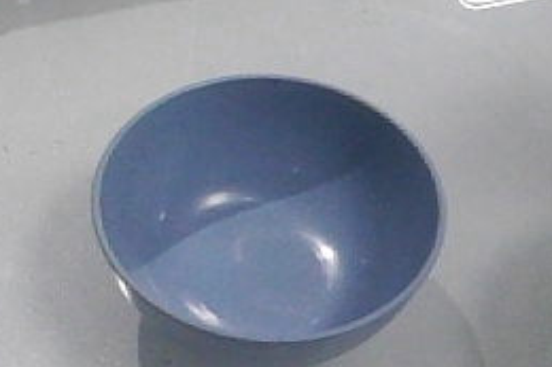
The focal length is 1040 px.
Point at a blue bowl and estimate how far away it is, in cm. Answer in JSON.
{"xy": [270, 213], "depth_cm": 45.6}
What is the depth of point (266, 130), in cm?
45.1
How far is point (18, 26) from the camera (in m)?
0.546
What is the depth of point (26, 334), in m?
0.424
